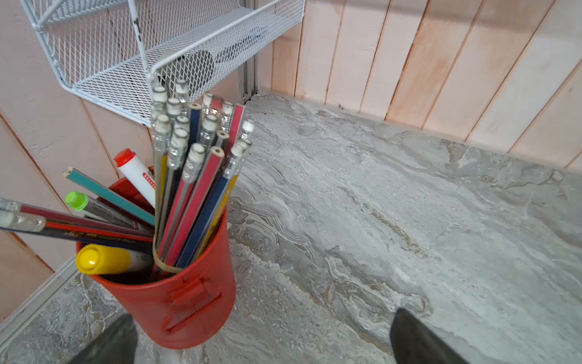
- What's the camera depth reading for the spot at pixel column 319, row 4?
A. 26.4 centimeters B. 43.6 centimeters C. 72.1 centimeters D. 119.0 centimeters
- B
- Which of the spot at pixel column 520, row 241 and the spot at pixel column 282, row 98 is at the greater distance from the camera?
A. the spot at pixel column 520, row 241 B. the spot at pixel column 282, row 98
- B
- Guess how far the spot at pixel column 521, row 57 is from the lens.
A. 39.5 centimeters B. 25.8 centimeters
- A
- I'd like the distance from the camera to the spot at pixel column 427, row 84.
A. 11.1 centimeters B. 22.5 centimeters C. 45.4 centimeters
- C
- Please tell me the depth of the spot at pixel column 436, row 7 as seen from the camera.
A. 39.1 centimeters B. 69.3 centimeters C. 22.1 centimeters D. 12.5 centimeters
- A
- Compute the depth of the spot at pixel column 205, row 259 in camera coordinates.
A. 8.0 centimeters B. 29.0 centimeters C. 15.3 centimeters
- C
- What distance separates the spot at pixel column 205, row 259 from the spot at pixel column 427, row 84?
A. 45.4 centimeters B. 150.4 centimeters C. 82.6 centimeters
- A
